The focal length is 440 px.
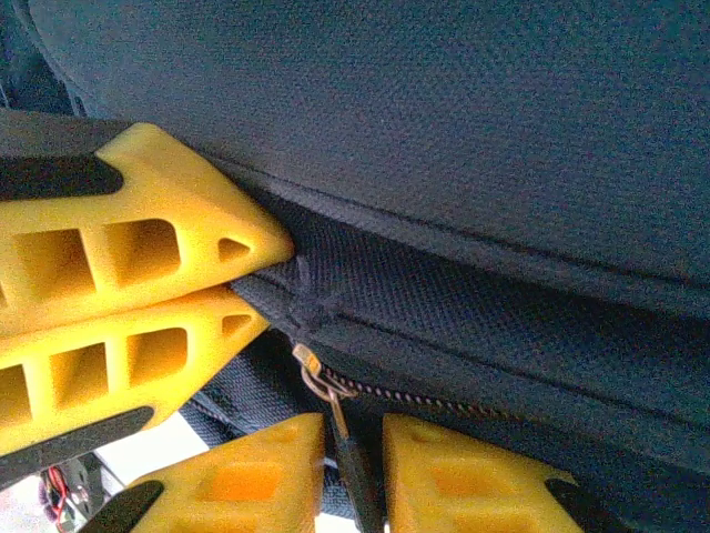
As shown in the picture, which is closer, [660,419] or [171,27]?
[660,419]

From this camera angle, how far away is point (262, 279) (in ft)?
0.273

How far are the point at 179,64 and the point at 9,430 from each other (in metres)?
0.072

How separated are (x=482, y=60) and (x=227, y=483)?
0.073 metres

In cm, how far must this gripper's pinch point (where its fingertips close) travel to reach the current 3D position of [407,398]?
2.8

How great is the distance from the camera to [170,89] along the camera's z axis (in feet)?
0.302

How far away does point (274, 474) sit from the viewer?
0.070m

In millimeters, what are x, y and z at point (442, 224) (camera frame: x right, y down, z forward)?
(12, -7, 62)

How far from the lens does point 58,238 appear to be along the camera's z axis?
0.218 feet

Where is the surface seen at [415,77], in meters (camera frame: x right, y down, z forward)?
(0.009, -0.028, 0.062)

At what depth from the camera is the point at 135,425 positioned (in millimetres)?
80

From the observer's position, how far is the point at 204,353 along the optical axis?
0.269 ft

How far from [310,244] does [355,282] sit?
0.043ft

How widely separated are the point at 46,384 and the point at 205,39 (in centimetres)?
6.6

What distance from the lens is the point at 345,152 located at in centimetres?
6.9

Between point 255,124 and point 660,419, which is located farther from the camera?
point 255,124

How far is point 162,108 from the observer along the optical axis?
3.74 inches

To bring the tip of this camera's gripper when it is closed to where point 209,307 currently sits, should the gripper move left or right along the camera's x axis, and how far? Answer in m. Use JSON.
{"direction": "left", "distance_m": 0.027}

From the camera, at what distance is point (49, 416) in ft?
0.228

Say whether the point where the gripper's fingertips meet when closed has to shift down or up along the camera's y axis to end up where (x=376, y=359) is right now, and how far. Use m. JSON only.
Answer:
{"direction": "up", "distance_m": 0.022}

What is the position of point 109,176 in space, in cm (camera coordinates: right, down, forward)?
(-3.5, -1.3, 6.1)

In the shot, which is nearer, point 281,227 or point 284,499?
point 284,499

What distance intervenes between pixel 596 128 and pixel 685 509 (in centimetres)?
5.4

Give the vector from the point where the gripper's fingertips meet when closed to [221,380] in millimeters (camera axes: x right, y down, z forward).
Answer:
(-33, -9, 12)
